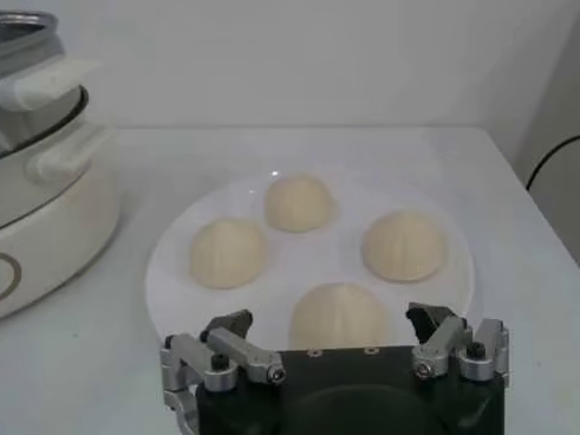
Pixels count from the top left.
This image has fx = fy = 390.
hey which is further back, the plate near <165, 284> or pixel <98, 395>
the plate near <165, 284>

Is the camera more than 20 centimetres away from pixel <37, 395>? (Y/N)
Y

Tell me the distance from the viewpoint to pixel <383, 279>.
around 38.0 centimetres

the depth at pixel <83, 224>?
around 41.6 centimetres

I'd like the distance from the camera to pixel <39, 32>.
around 35.1 centimetres

